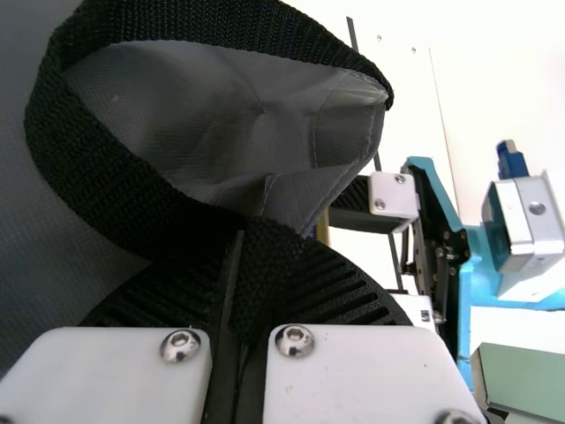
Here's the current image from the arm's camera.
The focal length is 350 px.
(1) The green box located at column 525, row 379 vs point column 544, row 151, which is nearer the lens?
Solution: Point column 544, row 151.
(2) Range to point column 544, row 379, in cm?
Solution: About 215.5 cm.
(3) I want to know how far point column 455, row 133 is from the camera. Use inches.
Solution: About 30.8 in.
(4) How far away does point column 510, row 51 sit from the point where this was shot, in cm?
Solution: About 68.9 cm.
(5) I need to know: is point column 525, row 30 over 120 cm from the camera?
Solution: No.
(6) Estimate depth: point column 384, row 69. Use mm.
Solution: About 650 mm.
